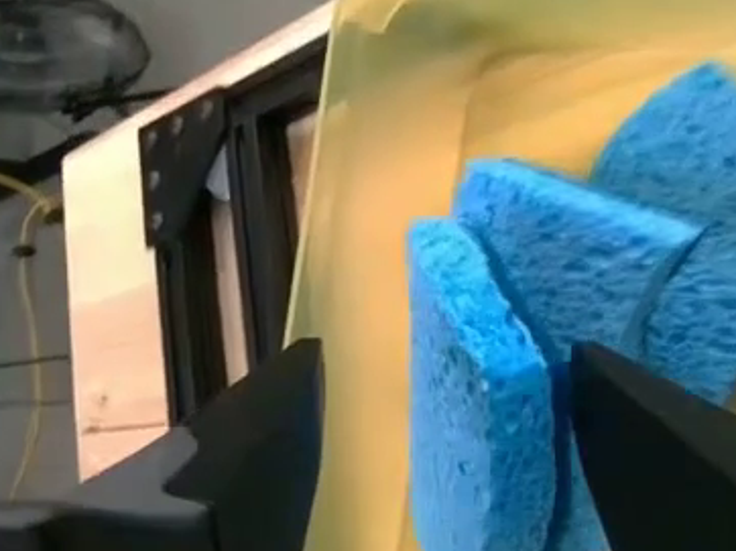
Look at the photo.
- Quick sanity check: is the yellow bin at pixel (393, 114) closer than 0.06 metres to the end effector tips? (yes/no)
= no
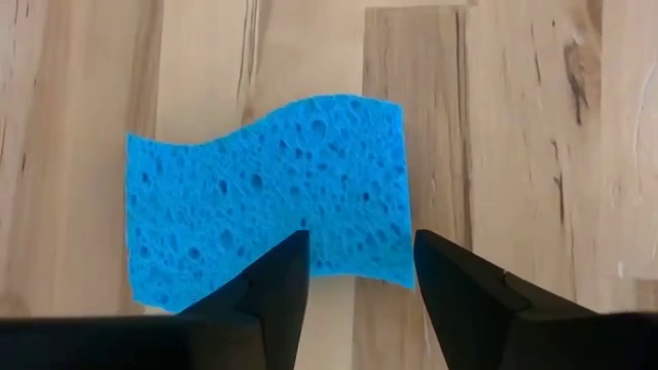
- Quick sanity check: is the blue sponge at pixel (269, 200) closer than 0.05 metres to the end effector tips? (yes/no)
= yes
